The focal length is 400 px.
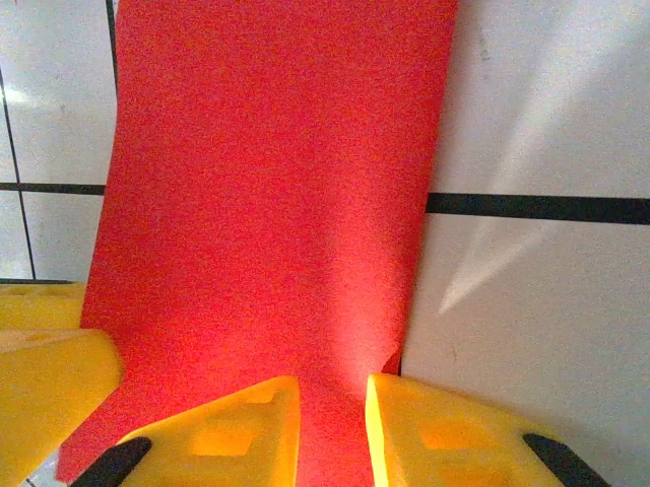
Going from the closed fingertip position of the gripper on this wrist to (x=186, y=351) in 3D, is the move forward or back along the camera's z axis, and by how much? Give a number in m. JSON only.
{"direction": "forward", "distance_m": 0.025}

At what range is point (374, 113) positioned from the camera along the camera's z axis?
0.251ft

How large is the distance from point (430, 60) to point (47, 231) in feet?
0.61

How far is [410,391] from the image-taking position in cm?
7.9

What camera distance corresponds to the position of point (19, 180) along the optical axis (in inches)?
7.54

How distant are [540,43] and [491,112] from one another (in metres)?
0.01

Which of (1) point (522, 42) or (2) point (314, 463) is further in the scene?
(2) point (314, 463)

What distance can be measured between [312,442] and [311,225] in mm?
56

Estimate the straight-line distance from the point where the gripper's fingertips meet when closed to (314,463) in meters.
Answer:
0.02

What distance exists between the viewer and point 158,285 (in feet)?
0.39

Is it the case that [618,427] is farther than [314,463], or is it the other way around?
[314,463]

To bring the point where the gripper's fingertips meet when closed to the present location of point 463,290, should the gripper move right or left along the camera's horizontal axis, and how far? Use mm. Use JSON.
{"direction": "right", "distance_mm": 25}

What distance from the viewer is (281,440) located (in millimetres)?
67

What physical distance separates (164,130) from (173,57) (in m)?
0.02

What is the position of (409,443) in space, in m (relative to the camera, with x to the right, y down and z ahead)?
(0.013, 0.030, 0.061)

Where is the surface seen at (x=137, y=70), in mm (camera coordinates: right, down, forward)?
(-53, -50, 112)

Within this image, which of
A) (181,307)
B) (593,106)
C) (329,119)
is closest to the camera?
(593,106)

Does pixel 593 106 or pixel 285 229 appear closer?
pixel 593 106

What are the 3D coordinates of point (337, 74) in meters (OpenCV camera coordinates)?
(0.003, -0.034, 0.079)

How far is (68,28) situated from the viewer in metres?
0.14

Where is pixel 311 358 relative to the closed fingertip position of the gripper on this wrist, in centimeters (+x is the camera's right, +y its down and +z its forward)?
(-0.5, -0.8, 0.3)

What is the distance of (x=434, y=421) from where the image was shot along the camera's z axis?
69 millimetres

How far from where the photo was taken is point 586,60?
0.06m

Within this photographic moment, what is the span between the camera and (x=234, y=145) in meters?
0.10

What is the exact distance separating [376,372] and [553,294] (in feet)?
0.13

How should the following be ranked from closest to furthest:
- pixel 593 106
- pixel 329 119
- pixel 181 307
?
pixel 593 106, pixel 329 119, pixel 181 307

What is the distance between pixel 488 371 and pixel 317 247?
0.04m
